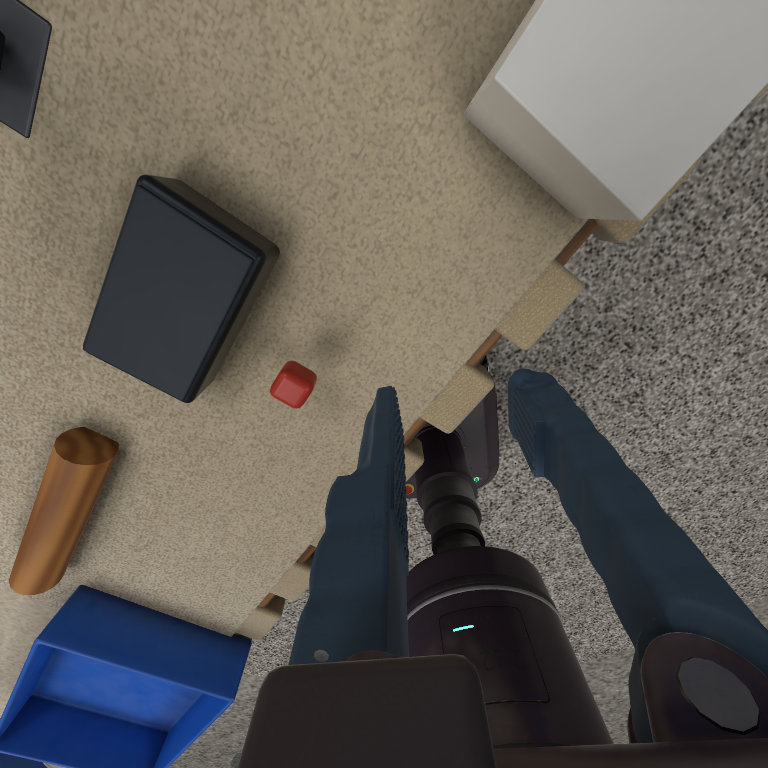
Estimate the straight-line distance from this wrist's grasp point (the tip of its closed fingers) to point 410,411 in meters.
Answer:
0.222

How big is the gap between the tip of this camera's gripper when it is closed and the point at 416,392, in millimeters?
211

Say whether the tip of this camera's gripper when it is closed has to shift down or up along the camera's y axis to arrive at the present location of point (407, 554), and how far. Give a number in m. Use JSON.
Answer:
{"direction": "down", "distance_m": 0.047}

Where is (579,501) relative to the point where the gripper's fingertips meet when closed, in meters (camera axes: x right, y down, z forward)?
(0.059, 0.025, -0.079)

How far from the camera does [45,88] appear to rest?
288 mm

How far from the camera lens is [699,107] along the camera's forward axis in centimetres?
22.0

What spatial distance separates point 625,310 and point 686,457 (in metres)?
0.739

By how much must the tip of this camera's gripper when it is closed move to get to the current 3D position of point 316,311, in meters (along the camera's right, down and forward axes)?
(-0.080, -0.092, 0.166)

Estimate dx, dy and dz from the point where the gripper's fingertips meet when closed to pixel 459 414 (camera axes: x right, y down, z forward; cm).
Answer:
(8.2, 2.1, 22.5)

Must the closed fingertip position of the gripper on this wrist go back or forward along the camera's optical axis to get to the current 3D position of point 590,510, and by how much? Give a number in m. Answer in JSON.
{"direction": "back", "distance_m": 0.090}

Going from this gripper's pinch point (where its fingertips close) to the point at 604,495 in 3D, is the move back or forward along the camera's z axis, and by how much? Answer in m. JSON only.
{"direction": "back", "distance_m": 0.096}

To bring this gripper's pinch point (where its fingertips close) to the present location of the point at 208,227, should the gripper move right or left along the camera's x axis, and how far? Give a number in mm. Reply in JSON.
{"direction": "left", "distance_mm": 152}

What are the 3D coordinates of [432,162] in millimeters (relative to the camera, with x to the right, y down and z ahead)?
(43, -195, 311)

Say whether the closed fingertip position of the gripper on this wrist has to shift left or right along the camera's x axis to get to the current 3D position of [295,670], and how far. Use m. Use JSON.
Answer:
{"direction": "left", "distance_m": 0.022}

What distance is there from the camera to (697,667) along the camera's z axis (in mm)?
69

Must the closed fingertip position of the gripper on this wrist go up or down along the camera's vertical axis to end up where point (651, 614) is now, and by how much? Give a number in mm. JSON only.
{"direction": "down", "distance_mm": 39}

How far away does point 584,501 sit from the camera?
118 mm

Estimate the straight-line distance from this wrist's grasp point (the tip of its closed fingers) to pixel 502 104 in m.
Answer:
0.216

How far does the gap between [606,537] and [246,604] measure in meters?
0.648

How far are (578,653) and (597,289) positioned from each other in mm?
2131
